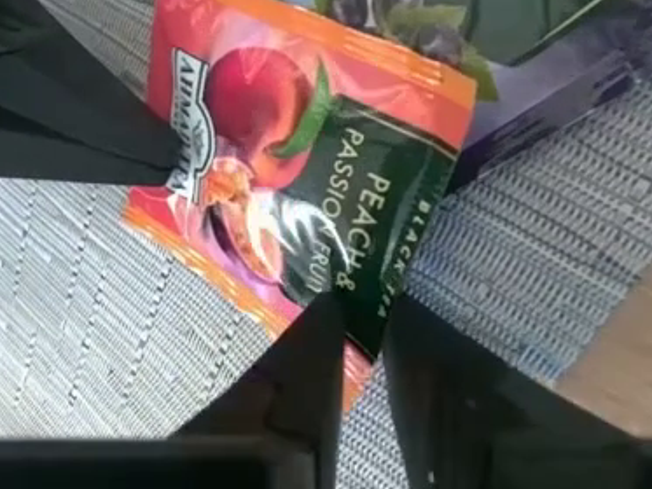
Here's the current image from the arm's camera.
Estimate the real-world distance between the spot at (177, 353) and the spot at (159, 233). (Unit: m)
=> Approximately 0.030 m
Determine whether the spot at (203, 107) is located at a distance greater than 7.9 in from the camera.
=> No
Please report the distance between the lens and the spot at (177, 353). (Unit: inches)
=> Approximately 5.6 in
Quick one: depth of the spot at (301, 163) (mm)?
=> Approximately 106 mm
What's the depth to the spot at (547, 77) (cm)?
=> Approximately 8.2 cm
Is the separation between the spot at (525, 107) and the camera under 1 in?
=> No
